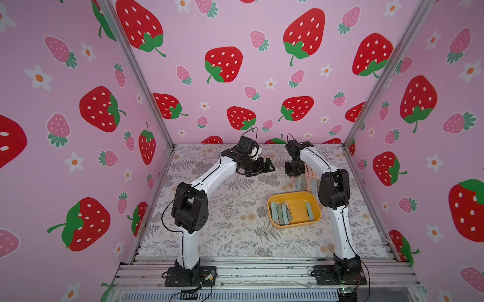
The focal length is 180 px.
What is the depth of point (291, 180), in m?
1.037
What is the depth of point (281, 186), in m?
1.036
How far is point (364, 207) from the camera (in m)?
0.956
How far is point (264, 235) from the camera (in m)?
0.862
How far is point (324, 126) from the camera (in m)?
1.163
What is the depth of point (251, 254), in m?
0.811
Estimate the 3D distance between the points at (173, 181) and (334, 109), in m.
1.018
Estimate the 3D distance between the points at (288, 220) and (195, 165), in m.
0.630
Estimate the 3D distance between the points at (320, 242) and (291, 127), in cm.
67.8
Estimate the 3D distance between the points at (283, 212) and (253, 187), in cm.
21.7
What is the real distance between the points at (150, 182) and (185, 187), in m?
0.622
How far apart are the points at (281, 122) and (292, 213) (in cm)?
54.8
